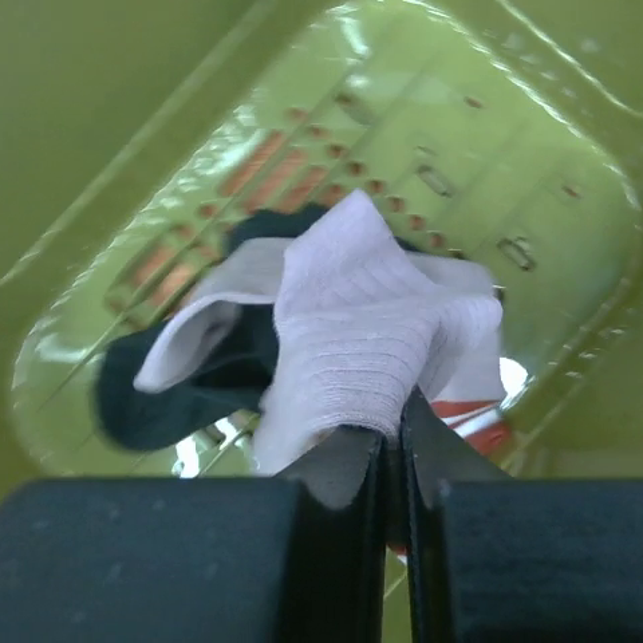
> If the wrist camera rolled 180 degrees about its lens axis, on which side of the pale grey ribbed sock seen at x=365, y=335 would the black sock seen at x=144, y=418 appear, left or right?
right
> The arm must reach the black sock seen at x=144, y=418, starting from the pale grey ribbed sock seen at x=365, y=335; which direction across the image is that, right or left?
left
